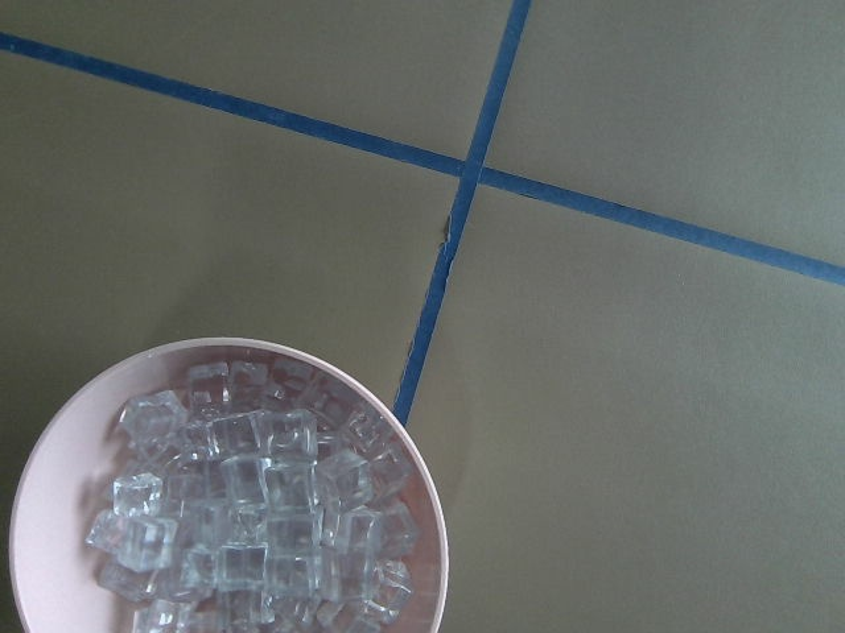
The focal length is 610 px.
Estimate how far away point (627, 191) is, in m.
0.358
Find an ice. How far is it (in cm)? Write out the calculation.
Pixel: (345, 484)
Opposite edges: (339, 452), (348, 509)
Size in the image = √((348 - 339)² + (509 - 452)²) = 58 px
Real size ≈ 3.0 cm
Distance from the camera = focal length · real size / size in the image = 610 · 3.0 / 58 = 31.6 cm
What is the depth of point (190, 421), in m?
0.319
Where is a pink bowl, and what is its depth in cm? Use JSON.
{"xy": [77, 455], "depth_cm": 30.6}
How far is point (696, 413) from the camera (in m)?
0.361
